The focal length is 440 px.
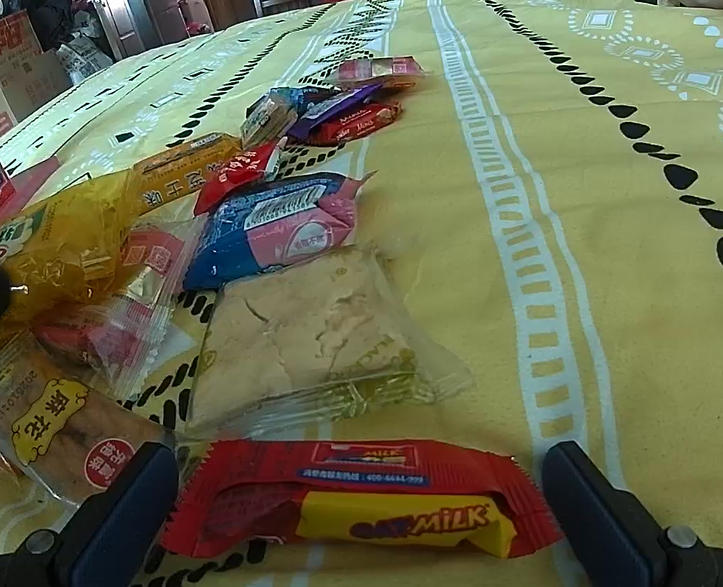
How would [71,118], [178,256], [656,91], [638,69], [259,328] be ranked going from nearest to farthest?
[259,328]
[178,256]
[656,91]
[638,69]
[71,118]

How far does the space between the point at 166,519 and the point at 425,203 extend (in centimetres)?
15.0

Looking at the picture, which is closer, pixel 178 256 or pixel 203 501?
pixel 203 501

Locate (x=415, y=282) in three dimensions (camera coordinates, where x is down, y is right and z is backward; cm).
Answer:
(-0.4, 1.8, -14.4)

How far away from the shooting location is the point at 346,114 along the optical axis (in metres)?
0.270

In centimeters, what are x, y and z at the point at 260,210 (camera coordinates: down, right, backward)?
(-3.2, -3.9, -16.2)

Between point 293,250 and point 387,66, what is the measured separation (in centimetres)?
19.5

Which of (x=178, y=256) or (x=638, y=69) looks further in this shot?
(x=638, y=69)

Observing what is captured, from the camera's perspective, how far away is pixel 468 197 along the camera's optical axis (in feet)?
0.577

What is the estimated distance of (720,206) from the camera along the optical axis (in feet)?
0.447

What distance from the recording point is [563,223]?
0.494 feet

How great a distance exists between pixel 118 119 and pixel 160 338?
0.454 m

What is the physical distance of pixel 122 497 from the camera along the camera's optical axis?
7.1cm

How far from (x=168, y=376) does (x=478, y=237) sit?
120mm

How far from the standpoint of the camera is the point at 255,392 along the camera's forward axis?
0.112 meters

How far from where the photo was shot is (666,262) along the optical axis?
0.124m

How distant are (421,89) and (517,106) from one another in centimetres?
8.4

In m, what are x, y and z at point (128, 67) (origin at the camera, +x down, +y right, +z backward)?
(-0.597, -0.601, -0.902)

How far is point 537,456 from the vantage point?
3.61 inches

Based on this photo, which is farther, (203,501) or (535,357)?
(535,357)

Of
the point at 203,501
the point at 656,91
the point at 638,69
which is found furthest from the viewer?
the point at 638,69

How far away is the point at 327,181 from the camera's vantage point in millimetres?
171

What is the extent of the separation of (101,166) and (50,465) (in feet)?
1.093
